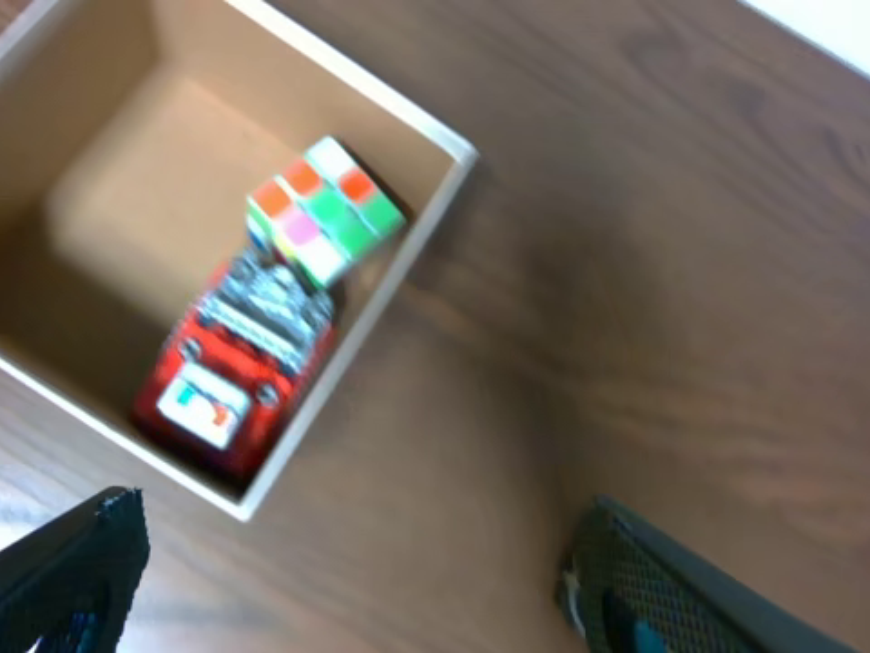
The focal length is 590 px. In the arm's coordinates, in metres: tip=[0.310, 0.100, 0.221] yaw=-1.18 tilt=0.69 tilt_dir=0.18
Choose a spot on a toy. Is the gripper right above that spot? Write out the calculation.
Toy: at (319, 211)
Where the gripper would land: (279, 489)
Error right in the image: about 0.012 m
Error up in the image: about 0.134 m
Image right, in the arm's axes = (cos(yaw), sin(yaw)) = (cos(-1.18), sin(-1.18)) = (0.381, -0.925)
Image up, in the arm's axes = (-sin(yaw), cos(yaw)) = (0.925, 0.381)
Move = error right * image right + error up * image up = 0.012 * (0.381, -0.925) + 0.134 * (0.925, 0.381) = (0.129, 0.040) m
New position = tip + move = (0.310, 0.100) + (0.129, 0.040) = (0.439, 0.140) m
Distance to move = sqrt(0.129^2 + 0.040^2) = 0.135 m
Lined up (within 0.02 m)? 0.135 >= 0.02, so no
